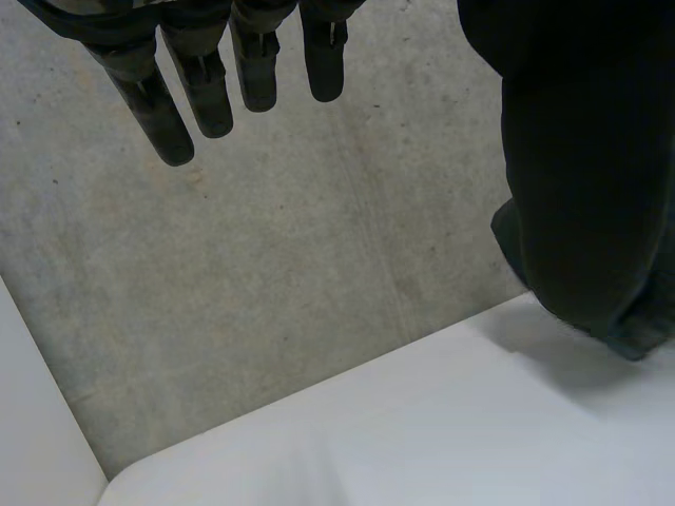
- What is the depth value of the surface at (496, 370)?
- The depth is 616 mm.
- Kindly provide the distance between the surface at (220, 425) and the grey concrete floor at (265, 265).
- ~293 mm
- Does the grey concrete floor at (265, 265) lie farther from the camera than the surface at (517, 286)? (Y/N)
- N
